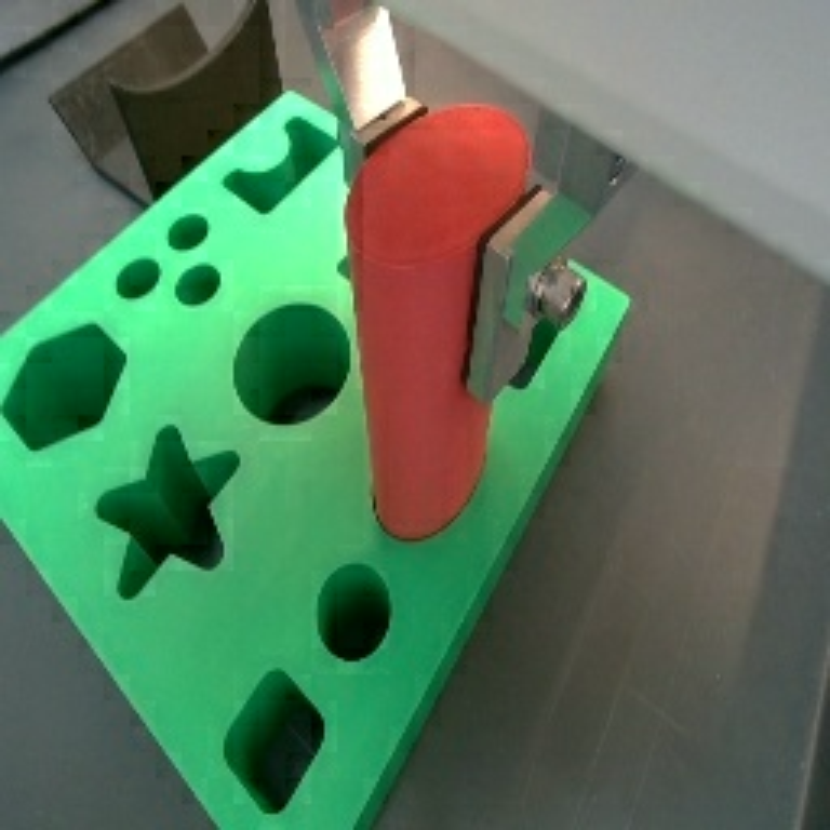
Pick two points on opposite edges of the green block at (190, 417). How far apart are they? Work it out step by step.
True size ≈ 23.2 cm
Edges: (28, 319), (485, 597)
Size in pixels = √((485 - 28)² + (597 - 319)²) = 535 px
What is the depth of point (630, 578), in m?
0.232
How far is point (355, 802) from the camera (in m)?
0.154
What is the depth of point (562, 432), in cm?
20.9
